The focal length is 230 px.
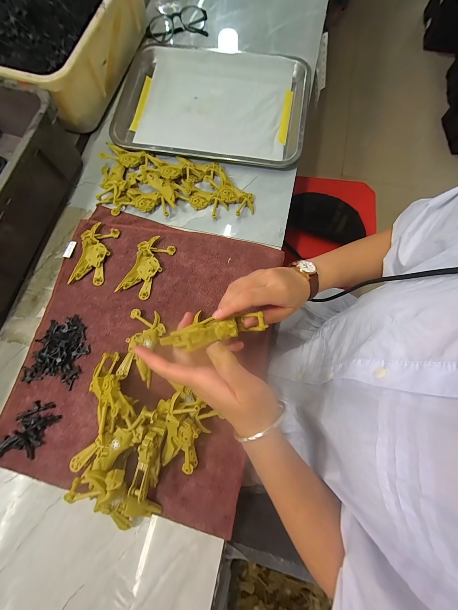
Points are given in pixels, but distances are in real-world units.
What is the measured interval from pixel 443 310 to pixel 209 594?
40.3cm

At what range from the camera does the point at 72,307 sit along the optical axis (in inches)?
13.58

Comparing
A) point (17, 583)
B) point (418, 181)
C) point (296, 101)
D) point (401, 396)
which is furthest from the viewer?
point (418, 181)

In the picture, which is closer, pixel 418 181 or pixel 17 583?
pixel 17 583

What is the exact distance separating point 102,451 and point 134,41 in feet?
2.39

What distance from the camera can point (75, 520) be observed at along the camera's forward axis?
0.943 feet

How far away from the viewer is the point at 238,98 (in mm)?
444

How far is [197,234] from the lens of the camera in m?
0.38

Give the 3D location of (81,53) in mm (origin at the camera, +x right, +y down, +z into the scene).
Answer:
(-230, -391, 351)

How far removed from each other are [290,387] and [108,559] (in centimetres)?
31.3

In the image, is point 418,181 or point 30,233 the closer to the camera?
point 30,233

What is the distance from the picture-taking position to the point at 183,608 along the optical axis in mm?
261

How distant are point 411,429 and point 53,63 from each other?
765 millimetres

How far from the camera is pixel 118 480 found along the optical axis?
0.24 meters

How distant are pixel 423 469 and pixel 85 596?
39.9cm

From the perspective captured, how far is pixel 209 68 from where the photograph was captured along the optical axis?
0.46 m

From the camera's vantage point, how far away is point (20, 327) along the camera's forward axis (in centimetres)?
34.6

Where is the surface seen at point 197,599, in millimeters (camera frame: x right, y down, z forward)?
(-37, 347, 266)

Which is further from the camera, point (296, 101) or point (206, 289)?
point (296, 101)

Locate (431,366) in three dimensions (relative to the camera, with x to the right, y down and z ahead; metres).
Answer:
(0.156, 0.047, 0.174)

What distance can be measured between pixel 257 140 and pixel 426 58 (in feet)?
7.44

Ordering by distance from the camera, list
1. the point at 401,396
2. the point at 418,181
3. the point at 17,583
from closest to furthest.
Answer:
the point at 401,396 → the point at 17,583 → the point at 418,181

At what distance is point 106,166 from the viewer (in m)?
0.41
